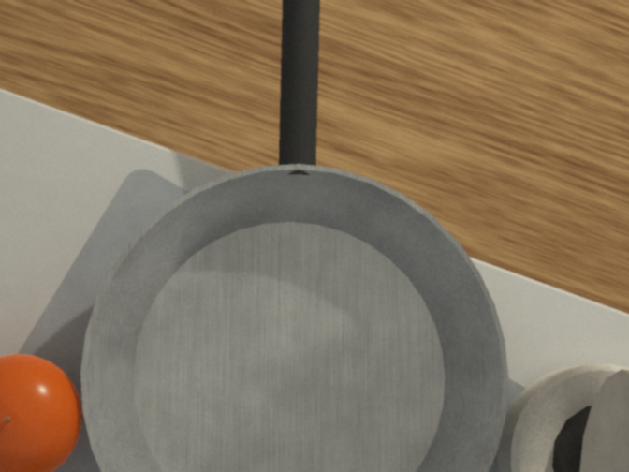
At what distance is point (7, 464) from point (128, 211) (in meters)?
0.17

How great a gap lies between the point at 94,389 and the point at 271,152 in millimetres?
738

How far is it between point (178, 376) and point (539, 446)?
0.21m

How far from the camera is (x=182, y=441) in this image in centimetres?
65.3

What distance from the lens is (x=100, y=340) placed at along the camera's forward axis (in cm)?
62.4

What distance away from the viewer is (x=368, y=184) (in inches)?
25.52

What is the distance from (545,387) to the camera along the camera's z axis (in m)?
0.66

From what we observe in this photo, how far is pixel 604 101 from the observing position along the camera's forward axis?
1388mm

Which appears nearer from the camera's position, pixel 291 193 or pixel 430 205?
pixel 291 193

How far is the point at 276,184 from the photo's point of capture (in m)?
0.65

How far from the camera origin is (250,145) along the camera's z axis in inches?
52.21

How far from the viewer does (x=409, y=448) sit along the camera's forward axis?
0.67m

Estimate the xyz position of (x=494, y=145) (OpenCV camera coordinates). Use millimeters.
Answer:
(218, -109, 1363)

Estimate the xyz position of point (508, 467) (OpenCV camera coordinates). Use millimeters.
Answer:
(112, 134, 652)

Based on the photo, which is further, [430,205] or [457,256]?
[430,205]

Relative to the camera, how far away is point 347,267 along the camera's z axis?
68.0 centimetres

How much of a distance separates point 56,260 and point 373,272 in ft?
0.62

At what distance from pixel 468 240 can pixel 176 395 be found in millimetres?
740

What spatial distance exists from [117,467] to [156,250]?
0.12 metres

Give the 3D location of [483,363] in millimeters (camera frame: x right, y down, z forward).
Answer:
(98, 74, 652)
